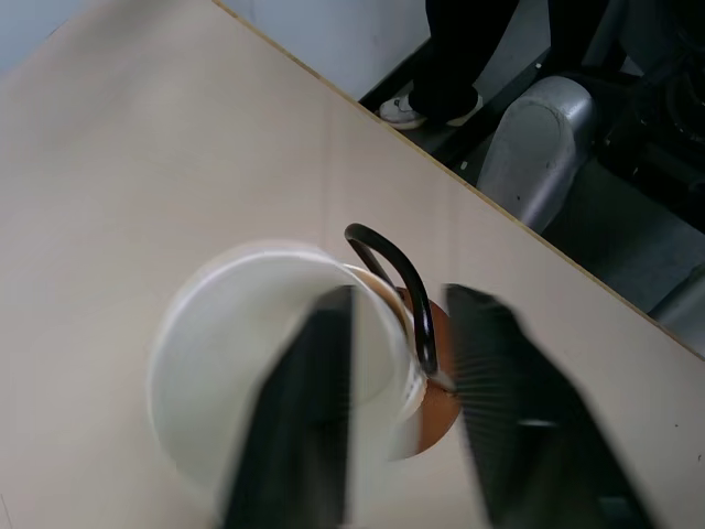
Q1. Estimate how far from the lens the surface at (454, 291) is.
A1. around 10.2 centimetres

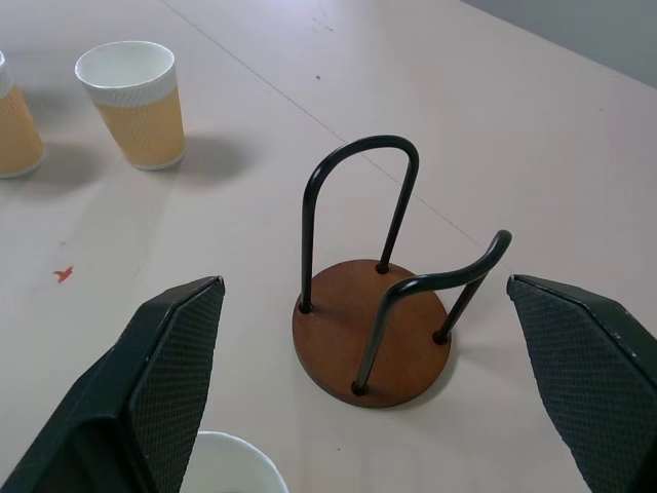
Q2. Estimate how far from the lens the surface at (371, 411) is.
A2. around 23.8 centimetres

